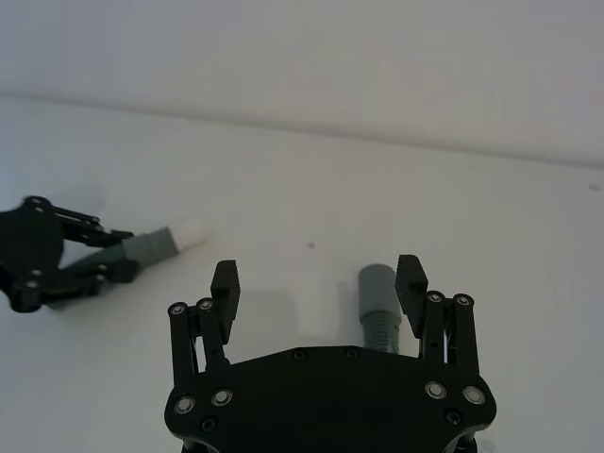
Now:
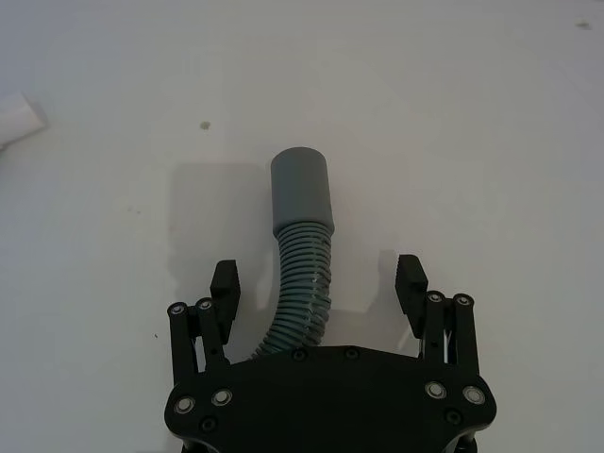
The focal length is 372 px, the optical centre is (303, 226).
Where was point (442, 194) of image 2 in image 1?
[478, 311]
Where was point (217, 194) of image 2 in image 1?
[314, 300]
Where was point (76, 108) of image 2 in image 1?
[224, 236]
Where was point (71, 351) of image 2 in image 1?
hidden
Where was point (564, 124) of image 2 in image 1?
[577, 264]
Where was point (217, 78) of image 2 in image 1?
[316, 221]
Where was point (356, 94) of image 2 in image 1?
[413, 236]
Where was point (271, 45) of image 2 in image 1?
[353, 200]
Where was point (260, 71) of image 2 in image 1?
[345, 217]
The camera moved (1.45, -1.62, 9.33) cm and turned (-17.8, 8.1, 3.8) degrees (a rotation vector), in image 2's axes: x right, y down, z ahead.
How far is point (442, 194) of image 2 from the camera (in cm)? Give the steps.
Same point in image 1: (478, 311)
Lens distortion: small
Corrected for the turn = (478, 311) rotated by (17.8, -8.1, -3.8) degrees = (416, 183)
Shift in x = 416 - 442 = -26 px
Pixels from centre = 416 - 303 = 113 px
Depth = (focal length * move right - pixels from centre * move ahead) / shift = (372 * 1.45 - 113 * 9.33) / (-26) = (539.4 - 1054.29) / (-26) = -514.89 / (-26) = 19.8 cm
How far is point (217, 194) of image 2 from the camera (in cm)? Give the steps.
Same point in image 1: (314, 300)
Lens distortion: small
Corrected for the turn = (314, 300) rotated by (17.8, -8.1, -3.8) degrees = (262, 184)
Shift in x = 262 - 217 = 45 px
Pixels from centre = 262 - 303 = -41 px
Depth = (focal length * move right - pixels from centre * move ahead) / shift = (372 * 1.45 - (-41) * 9.33) / 45 = (539.4 - (-382.53)) / 45 = 921.93 / 45 = 20.5 cm
